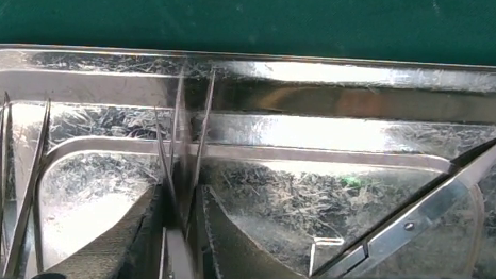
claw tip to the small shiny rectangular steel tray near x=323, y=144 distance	2.1in
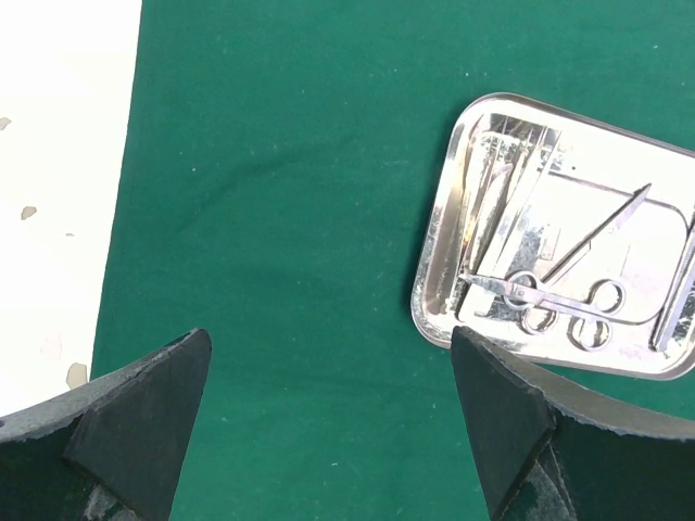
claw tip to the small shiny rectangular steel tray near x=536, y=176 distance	7.9in
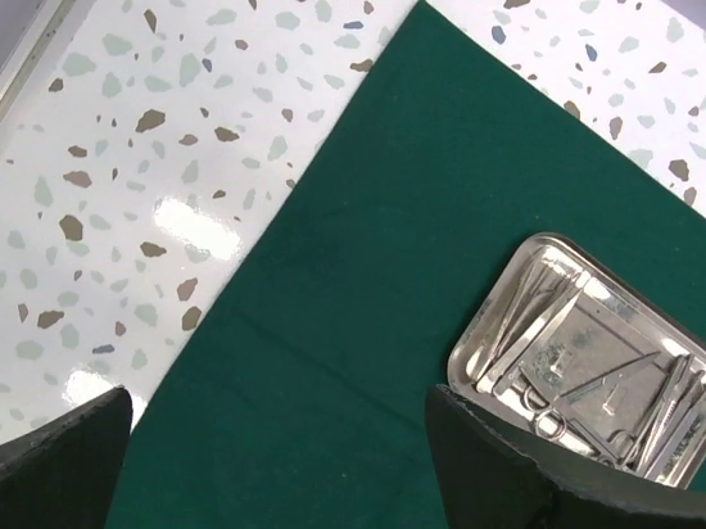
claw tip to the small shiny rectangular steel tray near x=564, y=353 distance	14.2in
